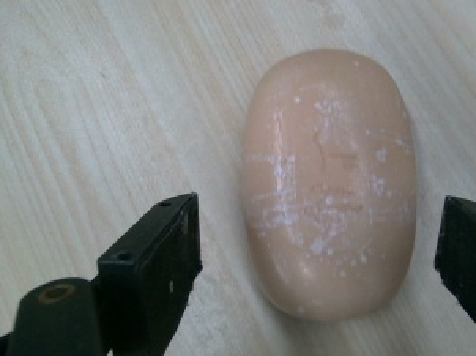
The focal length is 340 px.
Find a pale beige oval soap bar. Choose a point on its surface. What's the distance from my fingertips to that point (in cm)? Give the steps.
Where the fingertips would meet: pixel (311, 208), depth ≈ 11.2 cm
Pale beige oval soap bar: pixel (328, 180), depth ≈ 10.6 cm
Ahead = object depth − fingertip depth = 10.6 − 11.2 = -0.6 cm
Right of the fingertips ≈ 0.5 cm
Down from the fingertips ≈ -0.9 cm
Distance = √(ahead² + right² + down²) = √((-0.6)² + 0.5² + (-0.9)²) = 1.2 cm
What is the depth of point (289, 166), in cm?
10.7
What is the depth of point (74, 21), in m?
0.14
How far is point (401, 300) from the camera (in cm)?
13.0
